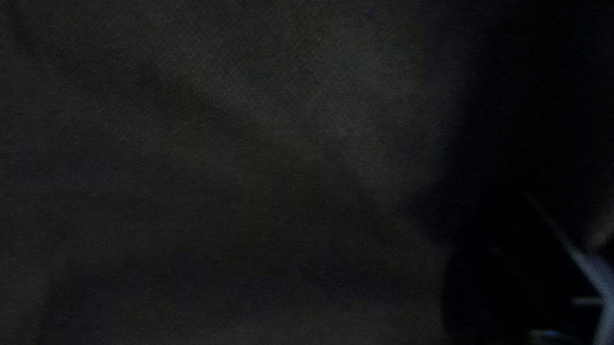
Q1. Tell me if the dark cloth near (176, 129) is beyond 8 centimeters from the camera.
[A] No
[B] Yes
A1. B

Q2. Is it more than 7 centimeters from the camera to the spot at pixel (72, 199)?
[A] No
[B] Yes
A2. B

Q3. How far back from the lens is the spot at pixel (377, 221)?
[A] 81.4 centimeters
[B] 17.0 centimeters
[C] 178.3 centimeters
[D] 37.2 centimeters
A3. B

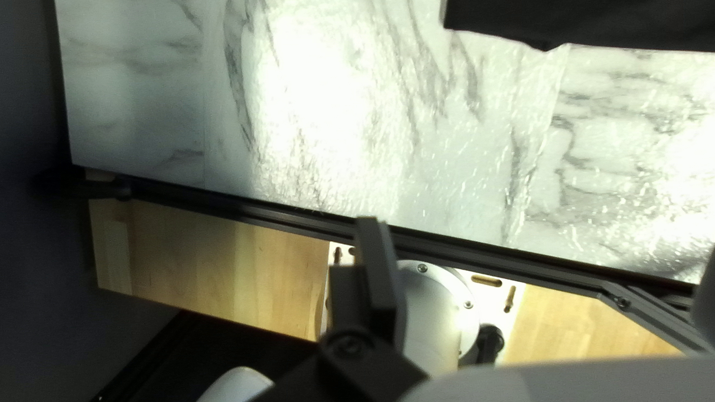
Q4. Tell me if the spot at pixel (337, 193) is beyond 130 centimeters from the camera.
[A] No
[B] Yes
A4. A

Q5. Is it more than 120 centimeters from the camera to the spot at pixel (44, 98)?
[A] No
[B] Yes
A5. A

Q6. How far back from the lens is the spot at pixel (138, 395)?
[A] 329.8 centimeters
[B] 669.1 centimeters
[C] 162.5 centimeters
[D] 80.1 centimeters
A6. D

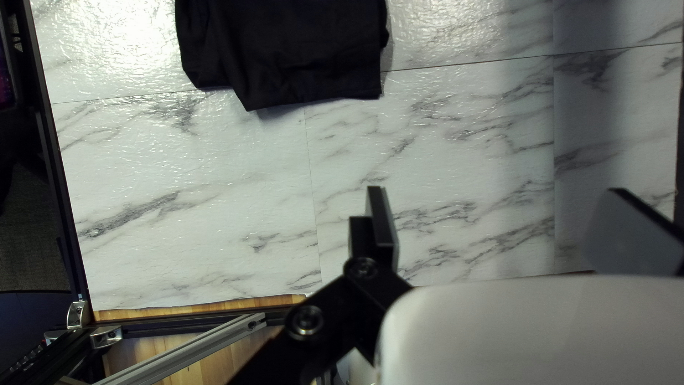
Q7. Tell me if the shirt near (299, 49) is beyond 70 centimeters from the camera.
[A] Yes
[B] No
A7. B

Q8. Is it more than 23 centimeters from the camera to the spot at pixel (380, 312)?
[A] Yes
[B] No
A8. B

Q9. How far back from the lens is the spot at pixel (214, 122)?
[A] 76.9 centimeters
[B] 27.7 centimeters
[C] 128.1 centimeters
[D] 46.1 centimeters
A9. D

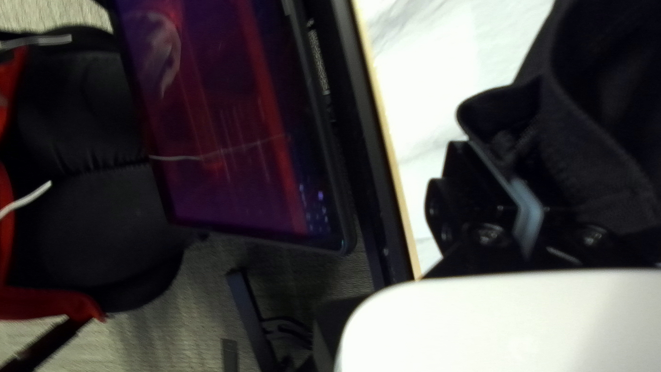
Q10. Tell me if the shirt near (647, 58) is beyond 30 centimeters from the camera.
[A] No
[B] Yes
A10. A

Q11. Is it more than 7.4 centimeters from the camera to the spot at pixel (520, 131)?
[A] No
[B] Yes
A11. B

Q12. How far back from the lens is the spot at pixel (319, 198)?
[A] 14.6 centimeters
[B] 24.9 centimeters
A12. B

